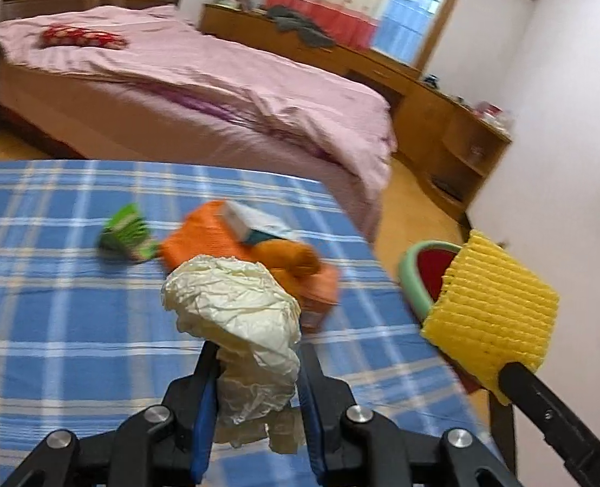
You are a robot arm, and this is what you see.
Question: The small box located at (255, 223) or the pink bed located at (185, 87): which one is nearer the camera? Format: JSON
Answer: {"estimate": "small box"}

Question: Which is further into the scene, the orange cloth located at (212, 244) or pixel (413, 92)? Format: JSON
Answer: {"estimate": "pixel (413, 92)"}

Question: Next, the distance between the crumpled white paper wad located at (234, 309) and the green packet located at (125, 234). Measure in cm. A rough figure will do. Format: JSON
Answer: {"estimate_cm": 25}

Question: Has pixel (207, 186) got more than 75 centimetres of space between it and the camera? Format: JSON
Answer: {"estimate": false}

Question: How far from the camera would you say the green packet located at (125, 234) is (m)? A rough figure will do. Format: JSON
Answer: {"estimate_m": 0.29}

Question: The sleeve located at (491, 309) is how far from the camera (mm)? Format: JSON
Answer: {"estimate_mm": 159}

